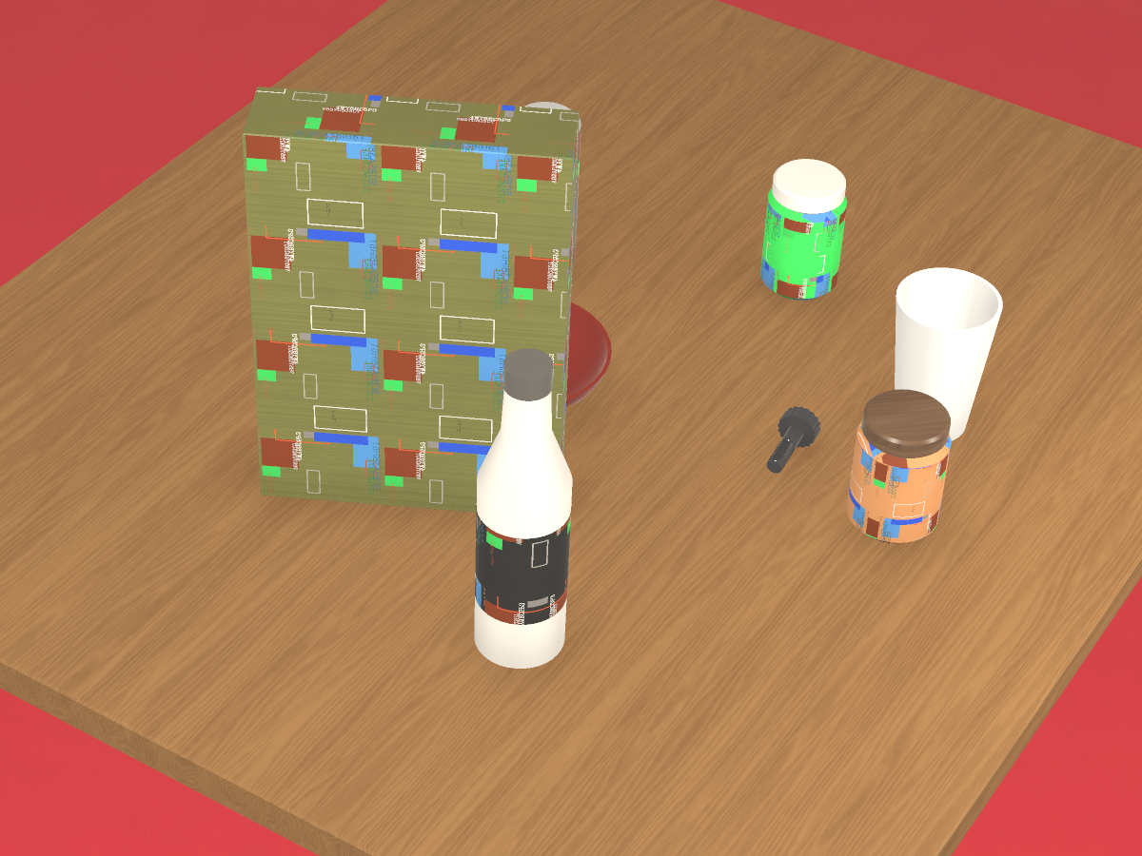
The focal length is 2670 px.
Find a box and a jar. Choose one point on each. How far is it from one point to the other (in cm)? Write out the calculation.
Box: at (401, 285), depth ~ 173.0 cm
Jar: at (804, 229), depth ~ 200.3 cm
Difference across the image ~ 29.1 cm
Depth difference = 200.3 - 173.0 = 27.3 cm
Total distance = sqrt(difference across the image**2 + depth difference**2) = sqrt(29.1**2 + 27.3**2) = 39.9 cm
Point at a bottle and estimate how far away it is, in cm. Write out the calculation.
Position in the image: (522, 524)
Opposite edges: (477, 507), (570, 509)
Apparent size = sqrt((570 - 477)**2 + (509 - 507)**2) = 93 px
Actual size ~ 5.8 cm
Depth = focal length * actual size / apparent size = 2670 * 5.8 / 93 = 166.5 cm
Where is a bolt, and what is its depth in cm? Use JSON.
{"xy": [794, 436], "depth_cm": 189.8}
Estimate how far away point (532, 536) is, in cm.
166.4
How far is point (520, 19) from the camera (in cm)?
235.3
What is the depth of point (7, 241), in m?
3.467
